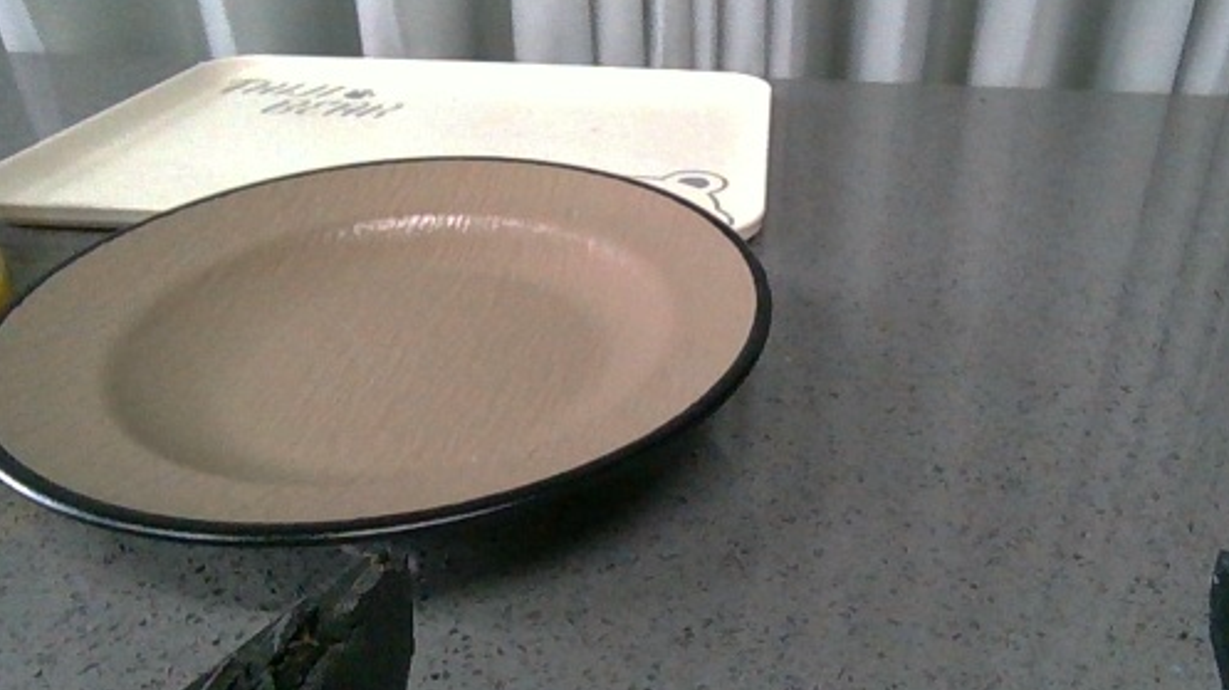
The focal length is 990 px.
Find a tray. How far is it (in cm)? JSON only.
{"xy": [241, 122], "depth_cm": 59.8}
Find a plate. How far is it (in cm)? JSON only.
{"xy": [377, 347], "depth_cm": 32.7}
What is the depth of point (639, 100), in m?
0.637
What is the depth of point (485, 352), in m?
0.328
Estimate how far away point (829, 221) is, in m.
0.484
